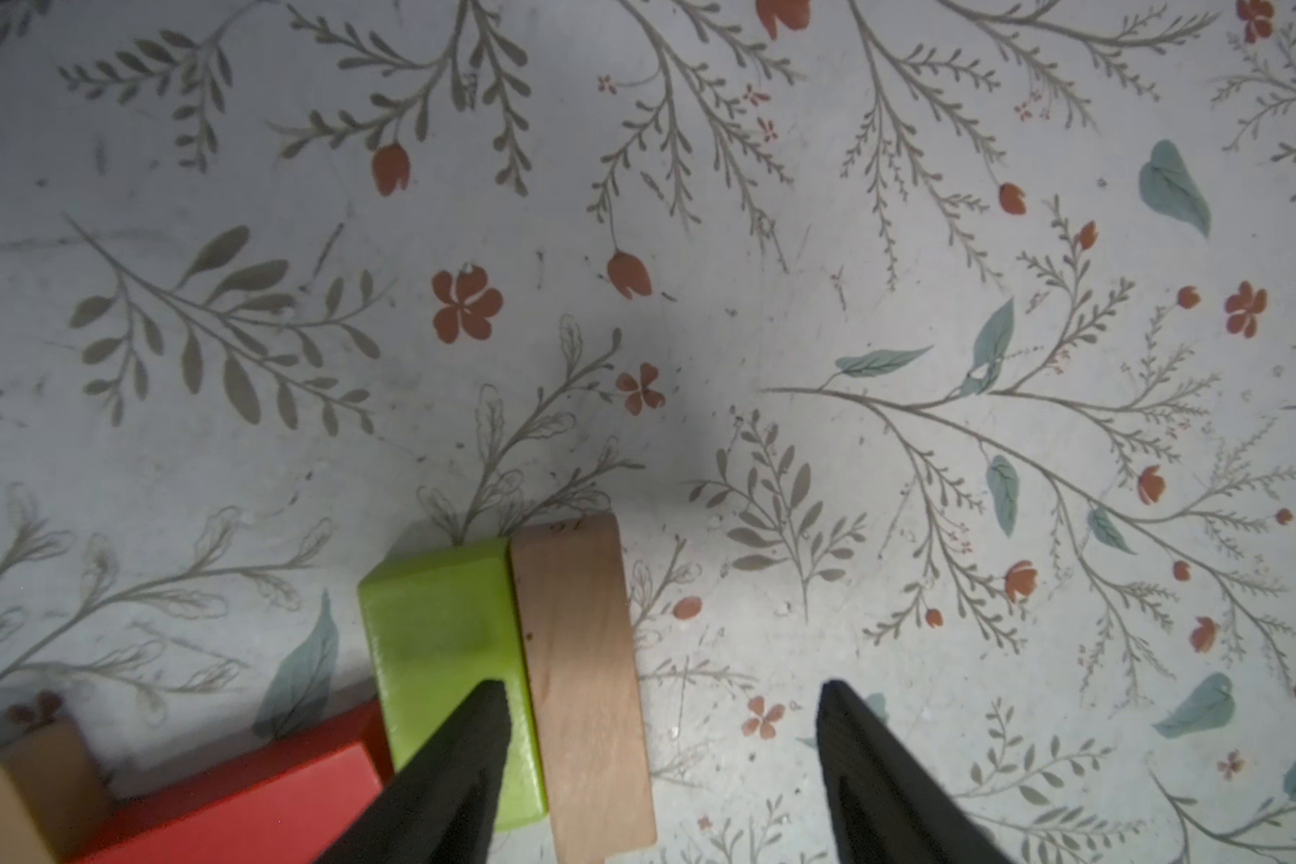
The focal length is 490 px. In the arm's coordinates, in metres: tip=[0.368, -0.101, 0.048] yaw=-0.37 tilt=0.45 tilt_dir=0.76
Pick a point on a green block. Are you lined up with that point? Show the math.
Green block: at (435, 602)
Where the gripper would land: (642, 650)
Offset right in the image ~ -0.045 m
Offset up in the image ~ 0.015 m
Image right, in the arm's axes = (cos(yaw), sin(yaw)) = (cos(-0.37), sin(-0.37)) = (0.932, -0.362)
Image up, in the arm's axes = (-sin(yaw), cos(yaw)) = (0.362, 0.932)
Move = offset right * image right + offset up * image up = -0.045 * (0.932, -0.362) + 0.015 * (0.362, 0.932) = (-0.037, 0.030) m
Target = tip + move = (0.368, -0.101) + (-0.037, 0.030) = (0.331, -0.071) m
Length of the move = sqrt((-0.037)**2 + 0.030**2) = 0.048 m
Lined up (within 0.02 m)? 0.048 >= 0.02, so no
